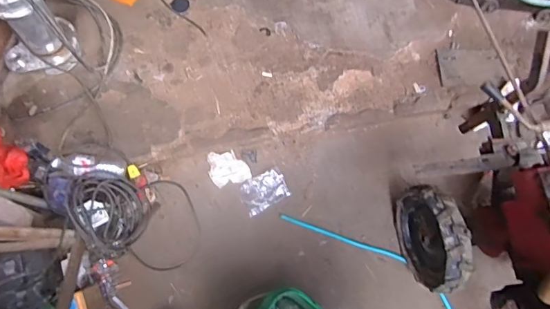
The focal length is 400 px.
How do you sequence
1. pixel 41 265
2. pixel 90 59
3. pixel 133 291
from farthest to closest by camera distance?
pixel 90 59 → pixel 133 291 → pixel 41 265

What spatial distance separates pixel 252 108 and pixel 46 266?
0.793 m

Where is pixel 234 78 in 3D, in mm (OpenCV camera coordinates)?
(-145, -272, 1409)

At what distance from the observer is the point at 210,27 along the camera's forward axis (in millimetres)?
1493

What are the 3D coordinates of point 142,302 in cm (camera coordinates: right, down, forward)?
(-41.8, 46.3, 126.3)

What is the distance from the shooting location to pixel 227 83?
139.9 centimetres

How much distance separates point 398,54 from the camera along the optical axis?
1495 millimetres

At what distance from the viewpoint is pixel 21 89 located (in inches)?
51.90

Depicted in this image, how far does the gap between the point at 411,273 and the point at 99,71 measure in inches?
48.30

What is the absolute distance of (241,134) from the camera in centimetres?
136.7

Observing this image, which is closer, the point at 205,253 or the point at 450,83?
the point at 205,253

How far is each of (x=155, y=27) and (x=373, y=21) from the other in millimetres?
812

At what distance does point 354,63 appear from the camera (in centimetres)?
147.2

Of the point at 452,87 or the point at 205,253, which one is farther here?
the point at 452,87

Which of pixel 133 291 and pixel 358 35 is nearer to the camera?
pixel 133 291

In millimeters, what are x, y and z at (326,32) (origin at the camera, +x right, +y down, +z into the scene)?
(190, -459, 1497)

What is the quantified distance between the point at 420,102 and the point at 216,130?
28.35 inches

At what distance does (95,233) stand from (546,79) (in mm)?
1644

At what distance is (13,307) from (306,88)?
3.568 ft

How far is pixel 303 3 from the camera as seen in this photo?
59.60 inches

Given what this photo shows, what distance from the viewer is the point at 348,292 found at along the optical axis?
4.331 ft

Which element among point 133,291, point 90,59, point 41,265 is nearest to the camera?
point 41,265

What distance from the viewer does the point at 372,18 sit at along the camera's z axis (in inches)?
59.57
